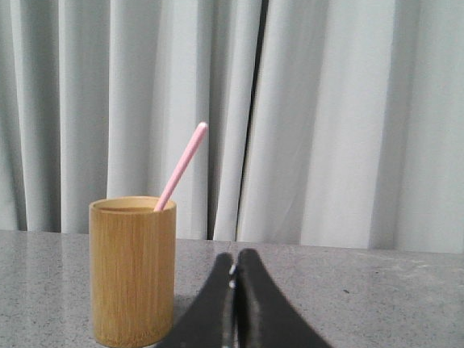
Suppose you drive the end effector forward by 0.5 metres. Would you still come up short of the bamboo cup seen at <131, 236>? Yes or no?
no
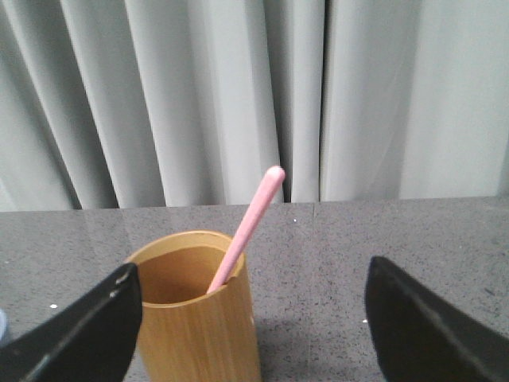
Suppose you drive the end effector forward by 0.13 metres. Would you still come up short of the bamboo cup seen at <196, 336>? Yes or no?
no
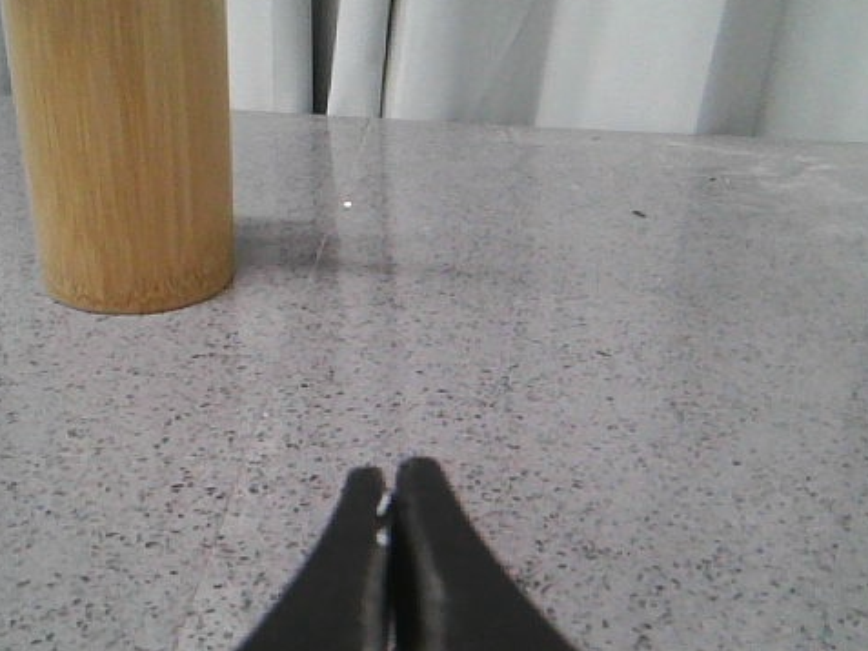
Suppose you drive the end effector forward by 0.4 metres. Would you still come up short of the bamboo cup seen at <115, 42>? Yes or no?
no
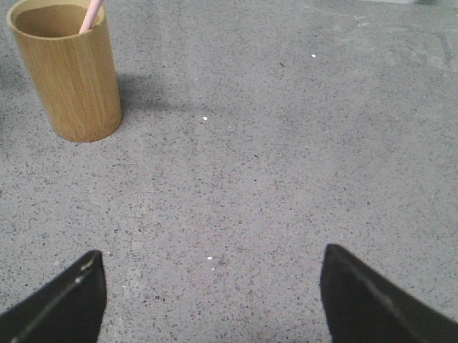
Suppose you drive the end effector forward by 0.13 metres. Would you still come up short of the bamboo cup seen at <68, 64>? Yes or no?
yes
